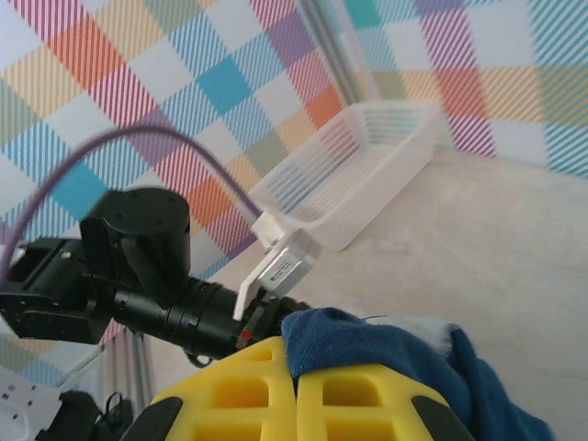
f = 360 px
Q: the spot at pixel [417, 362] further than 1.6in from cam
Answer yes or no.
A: yes
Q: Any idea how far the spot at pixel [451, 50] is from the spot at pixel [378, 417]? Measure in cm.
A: about 62.1cm
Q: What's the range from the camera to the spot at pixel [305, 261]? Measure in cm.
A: about 25.1cm
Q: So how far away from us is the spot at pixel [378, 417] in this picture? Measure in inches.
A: about 2.3in
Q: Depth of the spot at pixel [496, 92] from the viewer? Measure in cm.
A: about 53.3cm
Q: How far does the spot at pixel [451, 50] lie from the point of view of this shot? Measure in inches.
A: about 21.7in
